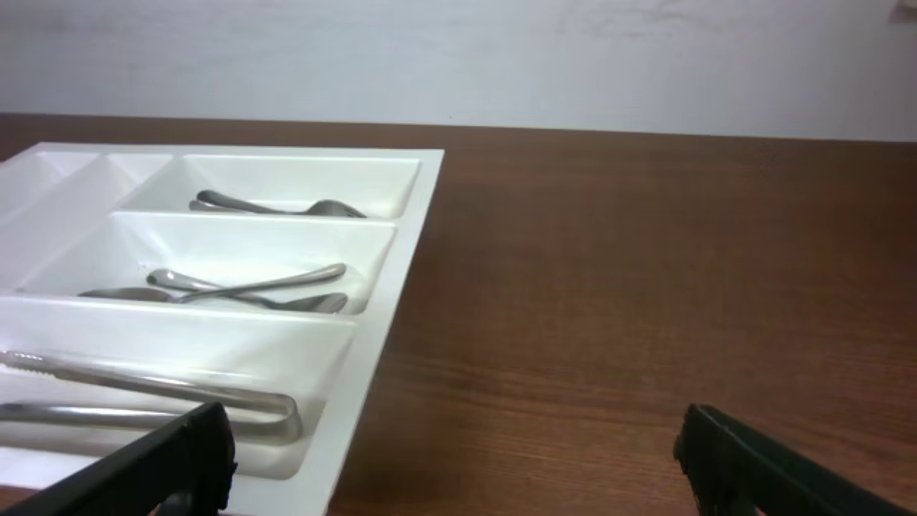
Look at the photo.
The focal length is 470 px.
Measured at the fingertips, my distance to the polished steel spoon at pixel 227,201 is 43.0 cm.
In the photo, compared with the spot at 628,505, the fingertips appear higher.
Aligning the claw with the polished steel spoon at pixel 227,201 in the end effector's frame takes 22.5 cm to the left and 6.8 cm down.
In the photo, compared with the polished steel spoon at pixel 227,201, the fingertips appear lower.
